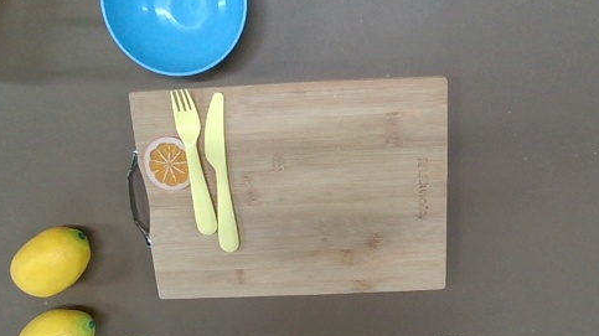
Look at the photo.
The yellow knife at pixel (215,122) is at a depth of 50.0cm.
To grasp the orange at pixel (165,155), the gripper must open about 4.6cm.
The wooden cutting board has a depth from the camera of 51.0cm.
